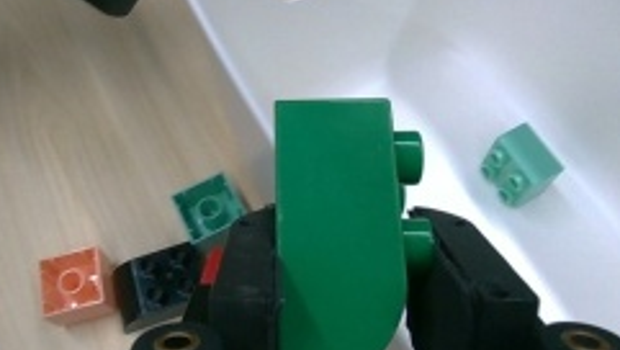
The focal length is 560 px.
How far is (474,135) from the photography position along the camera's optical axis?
331 millimetres

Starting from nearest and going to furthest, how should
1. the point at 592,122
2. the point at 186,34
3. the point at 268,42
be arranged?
the point at 268,42
the point at 592,122
the point at 186,34

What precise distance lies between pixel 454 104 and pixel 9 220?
0.885 feet

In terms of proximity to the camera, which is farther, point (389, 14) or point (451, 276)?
point (389, 14)

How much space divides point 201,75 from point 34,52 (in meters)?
0.117

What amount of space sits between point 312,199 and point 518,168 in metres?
0.220

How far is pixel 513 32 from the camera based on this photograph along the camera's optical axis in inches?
12.62

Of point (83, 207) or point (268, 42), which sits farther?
point (83, 207)

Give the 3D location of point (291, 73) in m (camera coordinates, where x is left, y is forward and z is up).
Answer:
(0.010, 0.311, 0.055)

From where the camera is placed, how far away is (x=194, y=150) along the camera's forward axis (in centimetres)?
33.6

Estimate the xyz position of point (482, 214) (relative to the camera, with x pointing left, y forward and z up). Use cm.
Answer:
(-9.4, 30.7, -2.2)

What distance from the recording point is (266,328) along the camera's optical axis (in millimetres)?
73

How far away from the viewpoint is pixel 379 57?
13.44 inches

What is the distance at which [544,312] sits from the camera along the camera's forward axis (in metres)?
0.280

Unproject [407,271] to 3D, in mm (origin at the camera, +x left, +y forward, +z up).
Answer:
(-16, 94, -16)

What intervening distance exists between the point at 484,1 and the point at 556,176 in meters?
0.107

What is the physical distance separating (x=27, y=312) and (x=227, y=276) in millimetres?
260

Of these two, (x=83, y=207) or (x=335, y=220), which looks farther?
(x=83, y=207)

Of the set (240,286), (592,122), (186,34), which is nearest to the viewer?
(240,286)

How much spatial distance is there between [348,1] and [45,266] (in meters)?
0.205

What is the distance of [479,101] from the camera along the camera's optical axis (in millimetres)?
341

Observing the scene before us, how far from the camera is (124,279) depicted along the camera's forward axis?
28.2cm

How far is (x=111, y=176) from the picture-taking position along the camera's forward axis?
0.329m
